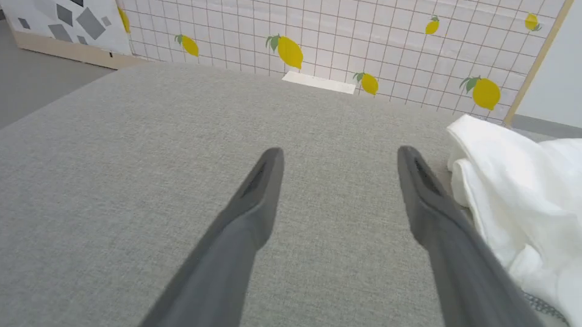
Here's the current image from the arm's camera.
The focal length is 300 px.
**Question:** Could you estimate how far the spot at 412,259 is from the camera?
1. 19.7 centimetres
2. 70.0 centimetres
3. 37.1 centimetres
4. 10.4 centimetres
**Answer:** 1

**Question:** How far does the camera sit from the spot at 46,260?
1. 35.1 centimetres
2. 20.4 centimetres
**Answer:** 2

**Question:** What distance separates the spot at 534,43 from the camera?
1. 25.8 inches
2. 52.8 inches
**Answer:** 1

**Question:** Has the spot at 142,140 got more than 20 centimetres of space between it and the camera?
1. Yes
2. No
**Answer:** 1

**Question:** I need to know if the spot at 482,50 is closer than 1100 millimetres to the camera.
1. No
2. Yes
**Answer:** 2

